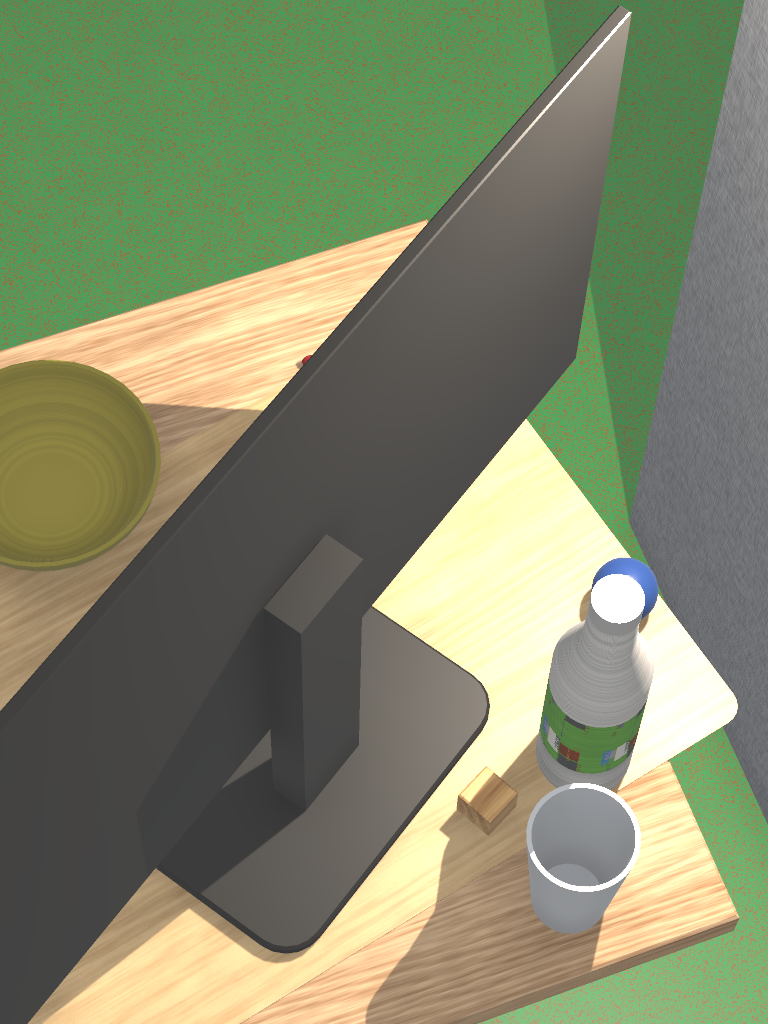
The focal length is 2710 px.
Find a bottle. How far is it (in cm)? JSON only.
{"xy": [597, 690], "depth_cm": 156.1}
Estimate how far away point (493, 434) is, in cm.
165.3
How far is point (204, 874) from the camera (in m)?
1.66
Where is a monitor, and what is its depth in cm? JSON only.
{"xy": [289, 589], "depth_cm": 144.8}
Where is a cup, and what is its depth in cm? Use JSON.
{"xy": [579, 854], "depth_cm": 166.0}
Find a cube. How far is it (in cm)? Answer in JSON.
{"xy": [487, 800], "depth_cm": 166.6}
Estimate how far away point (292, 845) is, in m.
1.67
